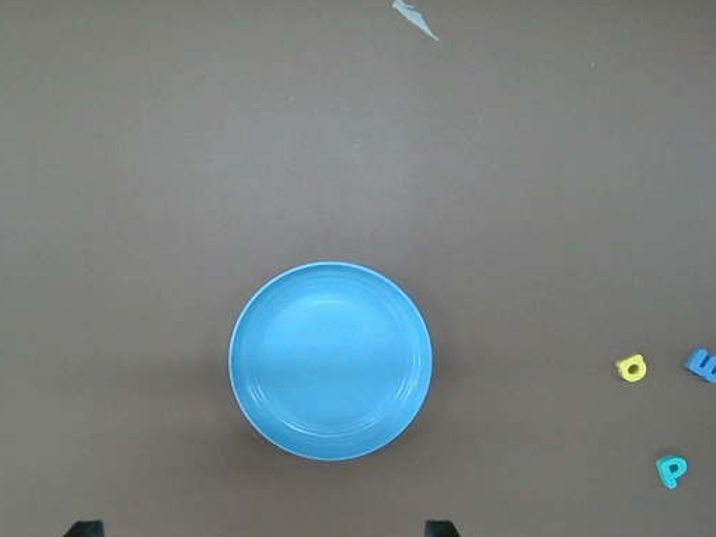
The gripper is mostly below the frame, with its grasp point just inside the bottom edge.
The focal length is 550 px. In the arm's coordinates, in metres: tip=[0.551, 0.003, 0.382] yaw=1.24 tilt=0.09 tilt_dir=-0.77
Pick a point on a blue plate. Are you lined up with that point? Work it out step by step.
Blue plate: at (331, 349)
Spot straight below the gripper: (304, 324)
Error right in the image: about 0.026 m
Error up in the image: about -0.026 m
Image right, in the arm's axes = (cos(yaw), sin(yaw)) = (cos(1.24), sin(1.24)) = (0.325, 0.946)
Image up, in the arm's axes = (-sin(yaw), cos(yaw)) = (-0.946, 0.325)
Move = error right * image right + error up * image up = 0.026 * (0.325, 0.946) + (-0.026) * (-0.946, 0.325) = (0.033, 0.016) m
Goal = tip + move = (0.551, 0.003) + (0.033, 0.016) = (0.584, 0.019) m
Distance to move = sqrt(0.033^2 + 0.016^2) = 0.037 m
Lined up (within 0.02 m)? 0.037 >= 0.02, so no
